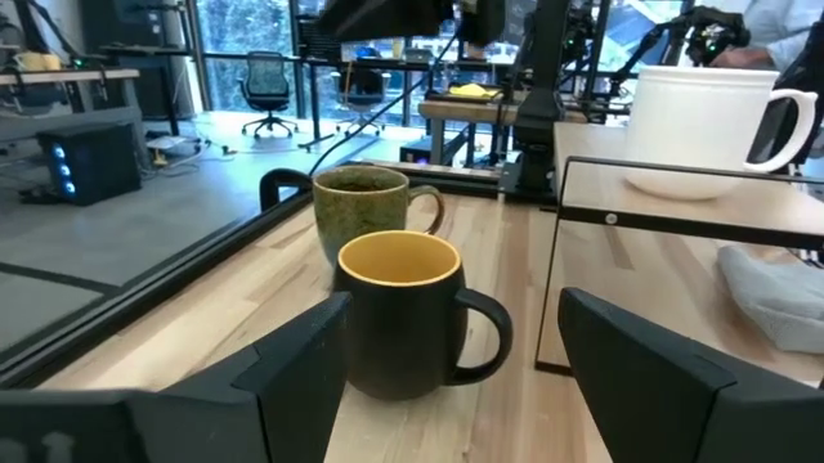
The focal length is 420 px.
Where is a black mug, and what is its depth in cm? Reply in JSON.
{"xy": [399, 270], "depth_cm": 34.1}
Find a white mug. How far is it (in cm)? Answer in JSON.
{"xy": [699, 104], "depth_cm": 28.8}
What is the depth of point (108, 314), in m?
0.380
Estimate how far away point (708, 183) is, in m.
0.303
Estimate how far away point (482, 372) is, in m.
0.299
